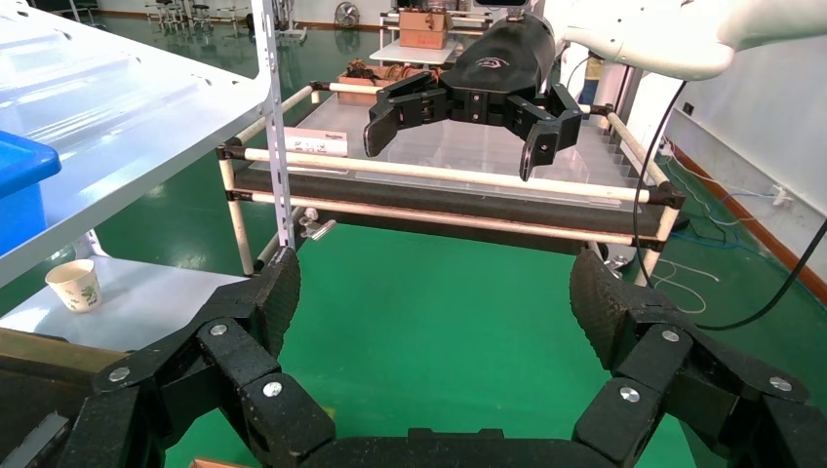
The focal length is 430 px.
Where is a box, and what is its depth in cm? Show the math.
Position in the image: (426, 26)
Edges: (399, 28), (448, 31)
Apparent size = √((448 - 399)² + (31 - 28)²) = 49 px
Actual size ≈ 34.7 cm
Distance from the camera = focal length × actual size / apparent size = 430 × 34.7 / 49 = 304.5 cm
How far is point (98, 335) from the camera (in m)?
0.726
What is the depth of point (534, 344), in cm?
62.1
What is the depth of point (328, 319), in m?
0.640
